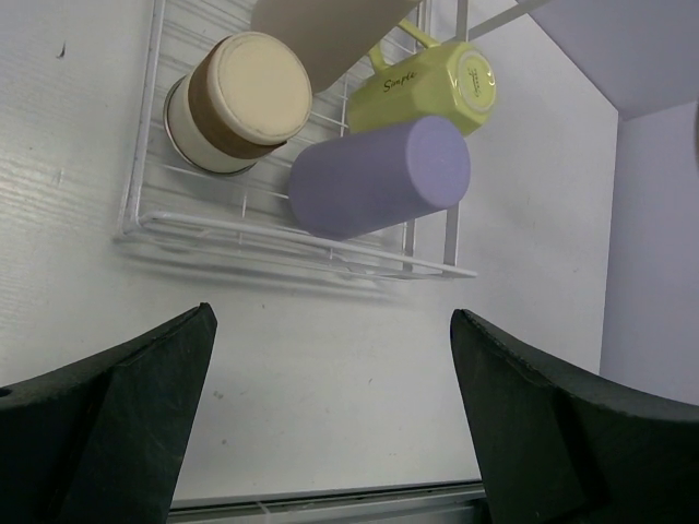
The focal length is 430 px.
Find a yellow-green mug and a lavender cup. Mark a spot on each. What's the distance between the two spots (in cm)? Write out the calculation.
Yellow-green mug: pixel (431, 88), depth ≈ 31.6 cm
Lavender cup: pixel (377, 178), depth ≈ 27.6 cm
Gap across the image ≈ 8.6 cm
Depth gap = 31.6 − 27.6 = 4.0 cm
Distance = √(gap across the image² + depth gap²) = √(8.6² + 4.0²) = 9.5 cm
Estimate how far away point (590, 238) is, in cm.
77.1
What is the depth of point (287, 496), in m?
0.396
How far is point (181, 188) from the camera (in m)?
0.346
